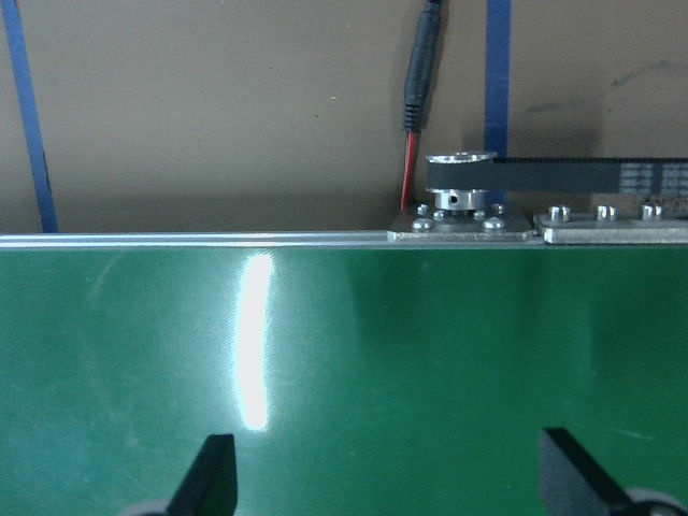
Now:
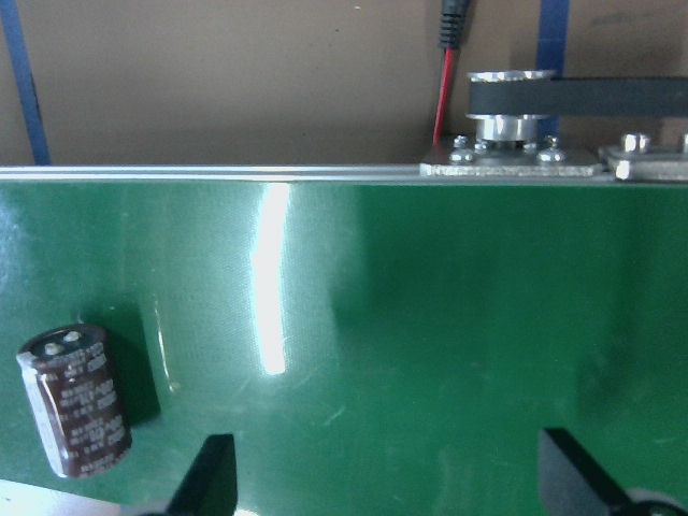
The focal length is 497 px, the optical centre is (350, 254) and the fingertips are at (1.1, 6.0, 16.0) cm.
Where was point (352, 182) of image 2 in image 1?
[328, 247]
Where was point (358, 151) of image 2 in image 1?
[334, 215]
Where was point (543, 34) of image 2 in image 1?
[489, 120]
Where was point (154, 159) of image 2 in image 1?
[150, 227]
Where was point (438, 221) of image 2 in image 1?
[403, 278]
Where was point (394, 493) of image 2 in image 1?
out of view
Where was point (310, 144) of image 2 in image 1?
[289, 210]
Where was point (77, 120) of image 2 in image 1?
[84, 191]
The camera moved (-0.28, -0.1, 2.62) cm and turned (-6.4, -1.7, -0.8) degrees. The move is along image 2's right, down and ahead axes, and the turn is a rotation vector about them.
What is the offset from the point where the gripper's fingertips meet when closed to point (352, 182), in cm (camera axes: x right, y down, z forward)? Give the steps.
In image 1: (328, 247)
Lens distortion: small
Without the rotation = (328, 247) rotated by (6.4, 1.7, 0.8) degrees = (343, 191)
Disparity in x = 343 - 352 = -9 px, too small to triangulate
Depth ≈ 14.8 cm
Right of the camera = (x - centre x) * depth / focal length = (352 - 350) * 14.8 / 497 = 0.1 cm
Down from the camera = (y - centre y) * depth / focal length = (182 - 254) * 14.8 / 497 = -2.1 cm
From the fingertips = (right, down, depth) - fingertips = (0.1, -2.1, 14.8) - (1.1, 6.0, 16.0) = (-1.0, -8.1, -1.2) cm
Between the fingers? no
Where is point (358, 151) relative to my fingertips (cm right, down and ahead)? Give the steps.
In image 1: (334, 215)
Lens distortion: small
Without the rotation = (334, 215) rotated by (6.4, 1.7, 0.8) degrees = (350, 158)
Disparity in x = 350 - 358 = -8 px, too small to triangulate
Depth ≈ 21.9 cm
Right of the camera = (x - centre x) * depth / focal length = (358 - 350) * 21.9 / 497 = 0.4 cm
Down from the camera = (y - centre y) * depth / focal length = (151 - 254) * 21.9 / 497 = -4.5 cm
From the fingertips = (right, down, depth) - fingertips = (0.4, -4.5, 21.9) - (1.1, 6.0, 16.0) = (-0.7, -10.5, 5.9) cm
Between the fingers? no
